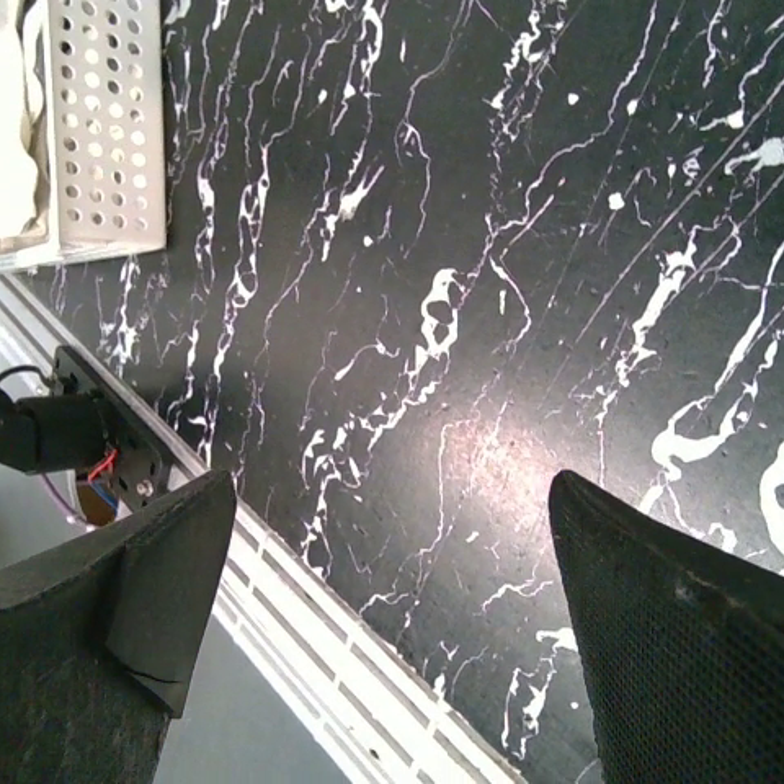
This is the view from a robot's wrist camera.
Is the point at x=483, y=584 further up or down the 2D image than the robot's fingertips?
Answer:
The point at x=483, y=584 is further down in the 2D image.
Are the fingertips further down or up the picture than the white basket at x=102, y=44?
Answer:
In the picture, the fingertips appear further down.
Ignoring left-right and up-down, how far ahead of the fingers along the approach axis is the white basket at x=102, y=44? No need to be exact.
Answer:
Estimated 37 centimeters.
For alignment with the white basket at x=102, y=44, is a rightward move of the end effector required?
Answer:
No.
